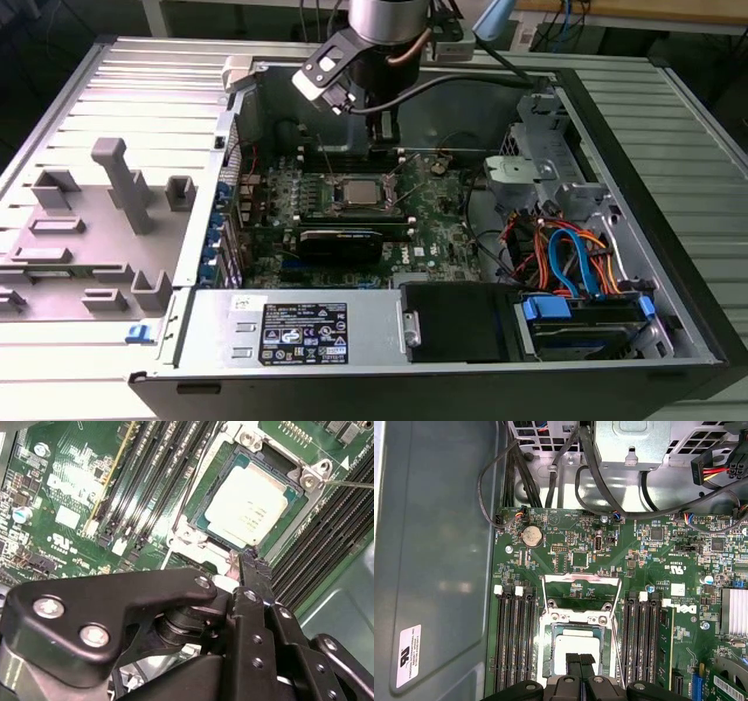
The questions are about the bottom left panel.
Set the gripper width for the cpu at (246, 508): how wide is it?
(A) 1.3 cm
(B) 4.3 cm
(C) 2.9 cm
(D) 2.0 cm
B
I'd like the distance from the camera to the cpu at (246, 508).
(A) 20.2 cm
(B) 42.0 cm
A
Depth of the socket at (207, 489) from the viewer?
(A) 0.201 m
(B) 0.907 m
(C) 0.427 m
A
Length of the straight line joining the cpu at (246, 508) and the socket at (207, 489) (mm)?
27 mm
